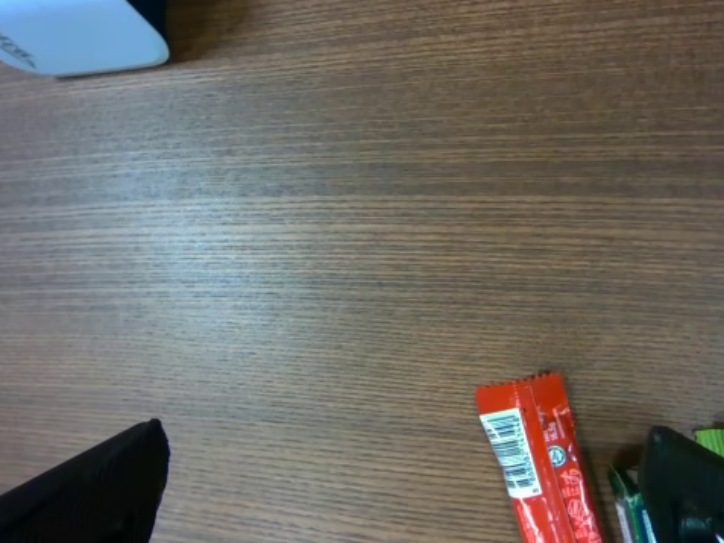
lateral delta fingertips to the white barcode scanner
6.0 inches to the left
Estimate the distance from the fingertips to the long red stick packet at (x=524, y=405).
4.3 inches
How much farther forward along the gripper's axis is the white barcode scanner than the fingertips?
6.3 inches
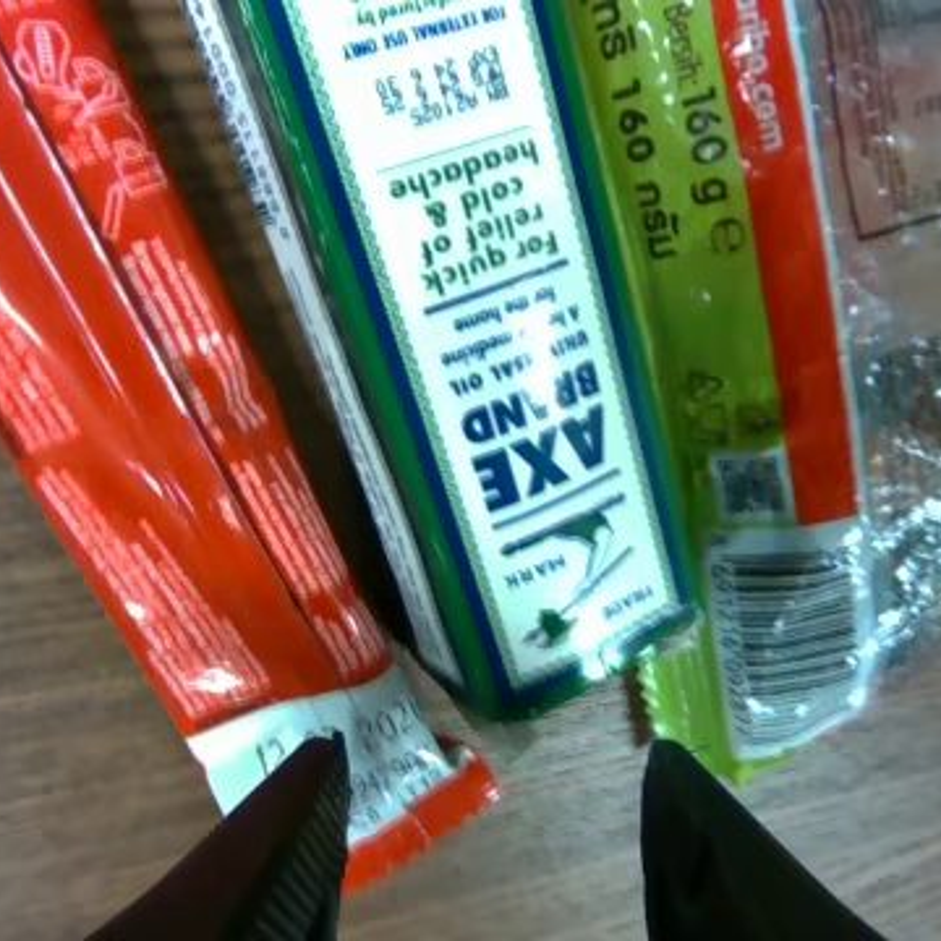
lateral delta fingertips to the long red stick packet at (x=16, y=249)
1.9 inches to the left
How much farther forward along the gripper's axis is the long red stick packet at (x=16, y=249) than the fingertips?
0.5 inches
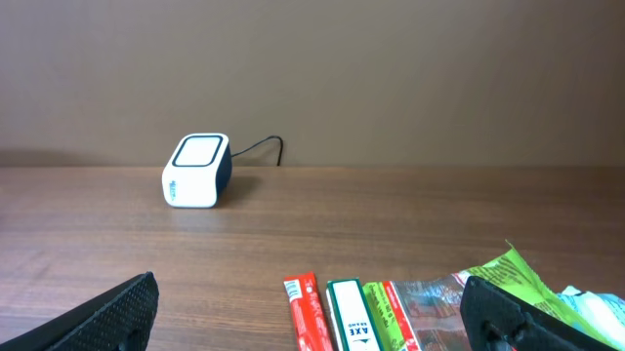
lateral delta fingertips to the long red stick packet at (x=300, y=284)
0.4 inches to the left
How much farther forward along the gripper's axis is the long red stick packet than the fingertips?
7.4 inches
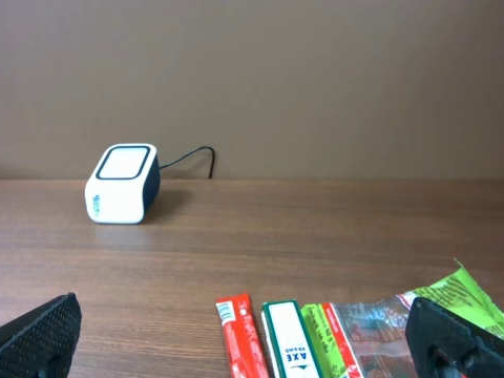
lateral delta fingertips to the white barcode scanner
6.9 inches to the left
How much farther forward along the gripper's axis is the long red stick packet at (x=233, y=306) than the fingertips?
7.4 inches
